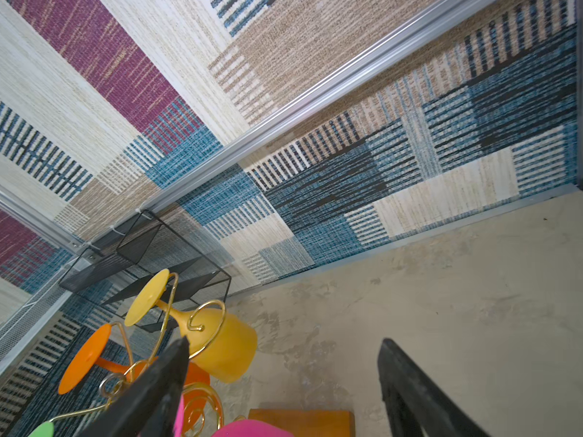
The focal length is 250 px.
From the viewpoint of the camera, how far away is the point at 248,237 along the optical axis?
681mm

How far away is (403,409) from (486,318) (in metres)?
0.421

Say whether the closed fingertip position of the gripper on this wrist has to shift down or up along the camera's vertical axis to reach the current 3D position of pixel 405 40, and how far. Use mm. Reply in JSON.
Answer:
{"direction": "up", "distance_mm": 258}

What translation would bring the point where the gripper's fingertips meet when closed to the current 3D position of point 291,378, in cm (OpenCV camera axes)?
(0.3, 25.9, 41.3)

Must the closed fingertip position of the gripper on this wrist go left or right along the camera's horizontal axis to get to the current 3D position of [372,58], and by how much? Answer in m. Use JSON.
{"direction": "right", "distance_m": 0.109}

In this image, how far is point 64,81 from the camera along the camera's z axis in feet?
1.463

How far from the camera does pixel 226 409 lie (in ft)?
1.795

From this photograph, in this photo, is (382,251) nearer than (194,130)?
No

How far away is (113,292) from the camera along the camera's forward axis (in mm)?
823

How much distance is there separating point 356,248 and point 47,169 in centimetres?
80.2

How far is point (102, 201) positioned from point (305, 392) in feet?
2.181

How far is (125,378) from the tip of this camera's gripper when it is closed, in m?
0.255

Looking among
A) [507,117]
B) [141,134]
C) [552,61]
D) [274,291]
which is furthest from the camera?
[274,291]

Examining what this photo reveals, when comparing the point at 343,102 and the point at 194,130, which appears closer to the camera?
the point at 343,102

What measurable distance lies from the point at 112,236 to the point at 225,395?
486 mm

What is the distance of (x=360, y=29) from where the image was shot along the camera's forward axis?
0.370 metres

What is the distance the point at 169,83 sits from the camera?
43.7 centimetres

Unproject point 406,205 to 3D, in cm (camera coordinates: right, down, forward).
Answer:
(25.4, -2.8, 55.8)

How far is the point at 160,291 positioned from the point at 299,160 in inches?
13.72

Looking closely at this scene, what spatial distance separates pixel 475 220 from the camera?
522mm

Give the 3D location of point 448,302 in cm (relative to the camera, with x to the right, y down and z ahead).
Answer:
(27.4, 13.7, 44.2)

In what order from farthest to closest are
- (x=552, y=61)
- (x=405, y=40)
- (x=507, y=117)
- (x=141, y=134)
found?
(x=141, y=134), (x=507, y=117), (x=552, y=61), (x=405, y=40)

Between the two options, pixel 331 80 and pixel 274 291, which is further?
pixel 274 291

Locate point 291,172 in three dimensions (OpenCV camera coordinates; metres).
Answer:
(-0.001, -0.096, 0.542)

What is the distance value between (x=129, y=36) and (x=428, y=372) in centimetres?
69.7

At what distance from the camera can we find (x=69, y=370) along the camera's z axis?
29.5cm

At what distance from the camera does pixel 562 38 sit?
0.357 meters
